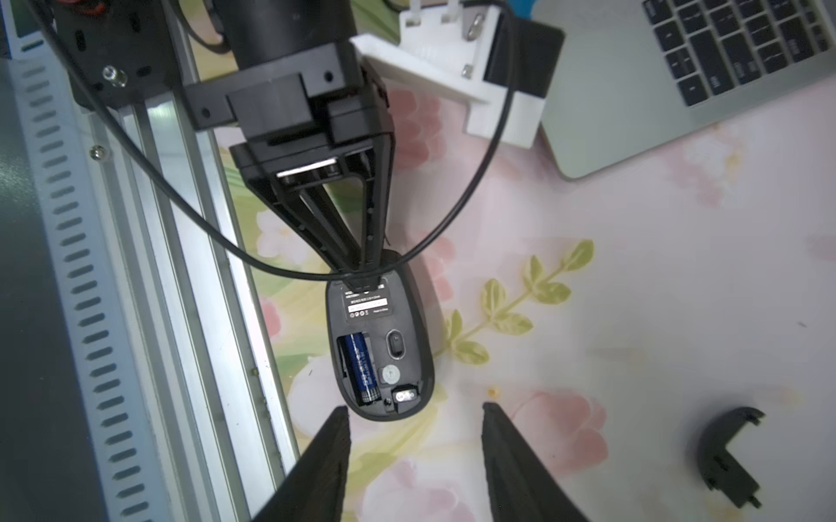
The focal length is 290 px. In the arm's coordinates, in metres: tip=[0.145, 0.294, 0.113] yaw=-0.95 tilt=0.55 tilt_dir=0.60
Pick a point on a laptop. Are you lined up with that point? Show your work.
Laptop: pixel (663, 66)
Going straight down, the gripper lands at: (414, 362)
Gap right in the picture ≈ 0.167 m
Gap up in the picture ≈ 0.179 m
Picture right, in the arm's axes = (cos(yaw), sin(yaw)) = (cos(-0.95), sin(-0.95)) = (0.582, -0.813)
Picture up, in the arm's axes = (-sin(yaw), cos(yaw)) = (0.813, 0.582)
Move = gap right × picture right + gap up × picture up = 0.167 × (0.582, -0.813) + 0.179 × (0.813, 0.582) = (0.243, -0.032) m
Goal = tip + move = (0.145, 0.294) + (0.243, -0.032) = (0.388, 0.262) m
Distance to move = √(0.243² + (-0.032)²) = 0.245 m
Lined up (within 0.02 m)? 0.245 ≥ 0.02, so no
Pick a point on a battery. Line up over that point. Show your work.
Battery: pixel (358, 357)
Going straight down, the gripper lands at: (414, 362)
Gap right in the picture ≈ -0.034 m
Gap up in the picture ≈ 0.001 m
Picture right, in the arm's axes = (cos(yaw), sin(yaw)) = (cos(-0.95), sin(-0.95)) = (0.582, -0.813)
Picture up, in the arm's axes = (-sin(yaw), cos(yaw)) = (0.813, 0.582)
Move = gap right × picture right + gap up × picture up = -0.034 × (0.582, -0.813) + 0.001 × (0.813, 0.582) = (-0.019, 0.028) m
Goal = tip + move = (0.145, 0.294) + (-0.019, 0.028) = (0.126, 0.322) m
Distance to move = √((-0.019)² + 0.028²) = 0.034 m
Lined up already (within 0.02 m)? 0.034 ≥ 0.02, so no
